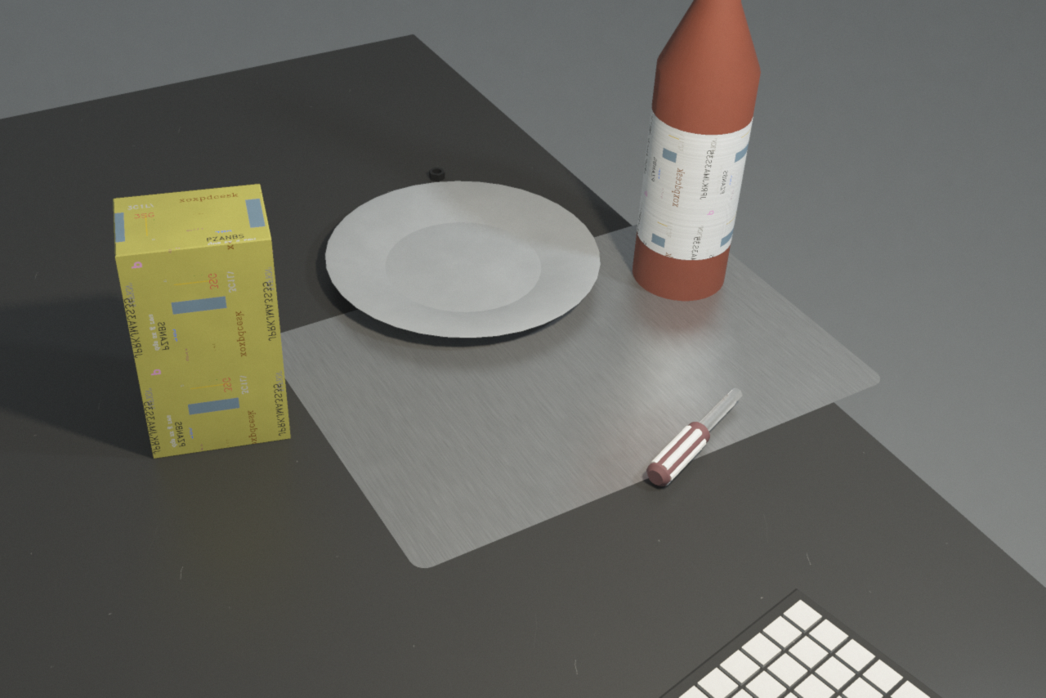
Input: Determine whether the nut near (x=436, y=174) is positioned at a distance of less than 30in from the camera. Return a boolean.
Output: false
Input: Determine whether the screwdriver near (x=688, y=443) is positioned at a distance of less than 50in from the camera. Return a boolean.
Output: true
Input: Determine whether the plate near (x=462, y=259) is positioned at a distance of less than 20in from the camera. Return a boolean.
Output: false
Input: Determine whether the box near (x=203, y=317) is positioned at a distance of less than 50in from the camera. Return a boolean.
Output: true
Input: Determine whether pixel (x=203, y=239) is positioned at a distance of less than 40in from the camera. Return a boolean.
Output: true
